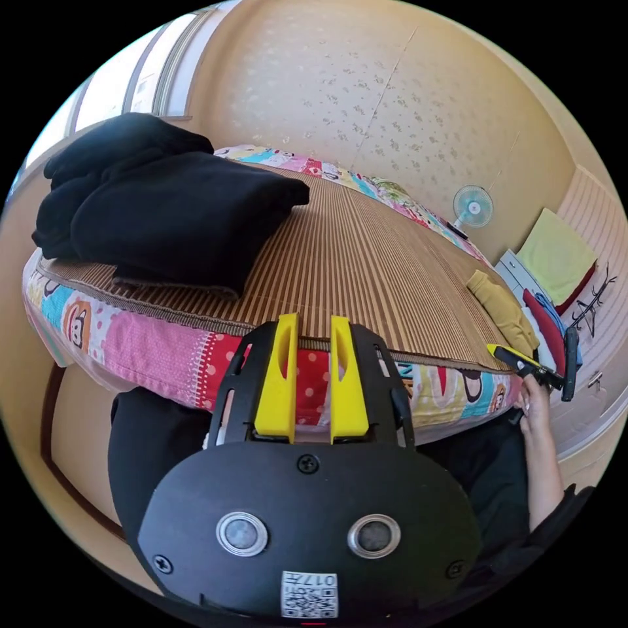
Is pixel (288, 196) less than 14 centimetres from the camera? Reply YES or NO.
NO
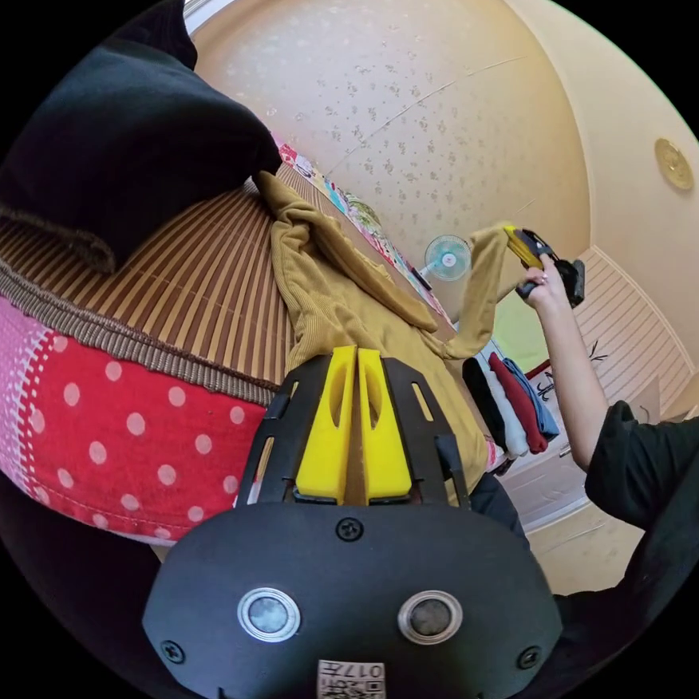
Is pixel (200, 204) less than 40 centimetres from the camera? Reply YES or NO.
YES
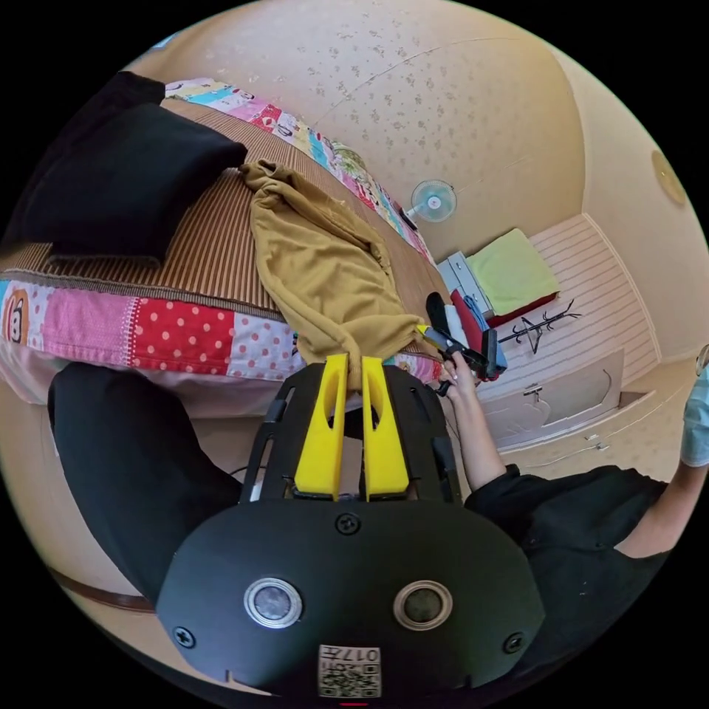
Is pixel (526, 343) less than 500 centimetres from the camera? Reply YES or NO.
YES
